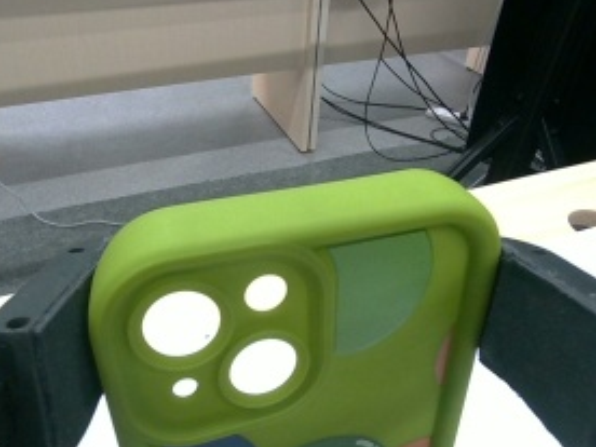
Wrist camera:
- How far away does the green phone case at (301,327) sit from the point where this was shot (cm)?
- 8 cm
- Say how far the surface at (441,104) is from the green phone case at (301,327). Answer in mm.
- 2138 mm
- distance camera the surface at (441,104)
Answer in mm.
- 2064 mm
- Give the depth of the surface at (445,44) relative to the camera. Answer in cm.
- 171 cm
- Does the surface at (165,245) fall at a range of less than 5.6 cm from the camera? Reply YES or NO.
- NO
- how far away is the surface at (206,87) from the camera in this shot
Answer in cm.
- 224 cm
